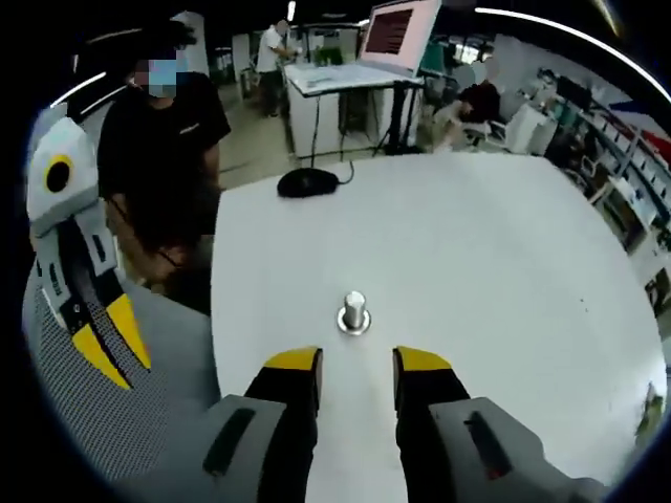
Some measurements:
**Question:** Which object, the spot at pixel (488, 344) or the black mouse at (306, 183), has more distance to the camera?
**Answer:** The farther one is the black mouse at (306, 183).

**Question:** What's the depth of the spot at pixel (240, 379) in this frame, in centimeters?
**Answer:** Maybe 20.4 cm.

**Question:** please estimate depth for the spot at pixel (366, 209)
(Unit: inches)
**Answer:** About 14.8 in from the camera.

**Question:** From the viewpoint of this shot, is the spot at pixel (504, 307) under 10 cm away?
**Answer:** No.

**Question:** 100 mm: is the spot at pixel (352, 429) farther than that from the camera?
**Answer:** Yes.

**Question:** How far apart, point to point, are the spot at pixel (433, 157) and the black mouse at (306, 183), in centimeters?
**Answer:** I get 34.6 cm.

